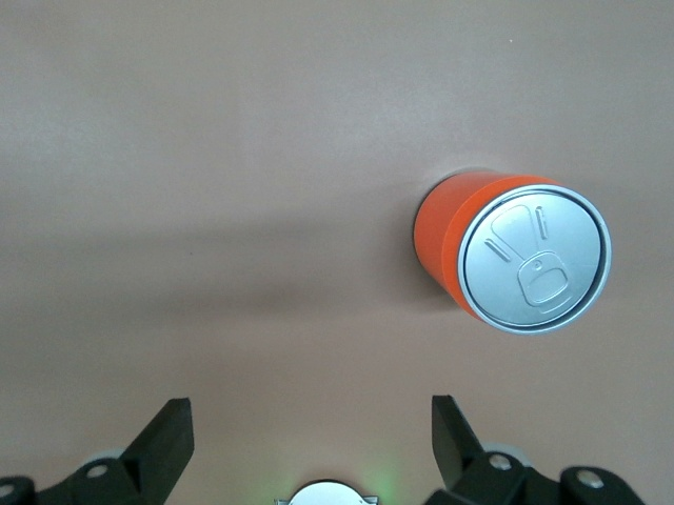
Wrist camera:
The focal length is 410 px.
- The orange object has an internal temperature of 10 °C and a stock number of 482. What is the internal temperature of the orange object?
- Its internal temperature is 10 °C.
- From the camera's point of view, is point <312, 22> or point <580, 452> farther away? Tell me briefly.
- I'd go with point <580, 452>.
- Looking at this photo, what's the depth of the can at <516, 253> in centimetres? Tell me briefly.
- Its depth is about 42.7 cm.
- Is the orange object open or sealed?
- The orange object is sealed.
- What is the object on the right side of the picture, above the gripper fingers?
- It is an orange can with a silver top.
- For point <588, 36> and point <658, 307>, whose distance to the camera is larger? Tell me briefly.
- Looks like point <658, 307>.
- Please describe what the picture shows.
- The picture shows an orange can with a silver lid on a plain, pale surface, with two black gripper fingers at the bottom edge.
